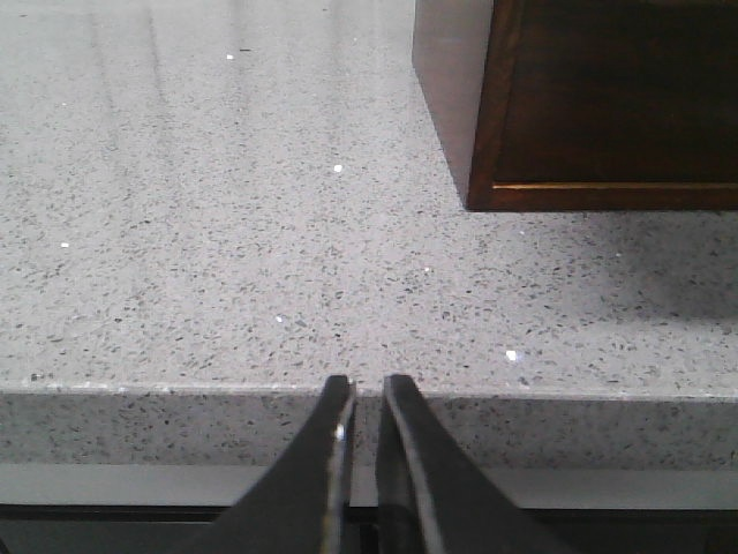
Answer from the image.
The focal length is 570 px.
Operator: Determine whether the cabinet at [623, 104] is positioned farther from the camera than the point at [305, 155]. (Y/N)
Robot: N
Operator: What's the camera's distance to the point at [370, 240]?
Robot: Somewhere near 26.2 centimetres.
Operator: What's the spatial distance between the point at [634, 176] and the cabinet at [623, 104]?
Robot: It comes to 3.8 centimetres.
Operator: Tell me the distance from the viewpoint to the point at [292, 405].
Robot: 19.1 centimetres from the camera.
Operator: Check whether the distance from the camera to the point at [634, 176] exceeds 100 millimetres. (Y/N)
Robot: Y
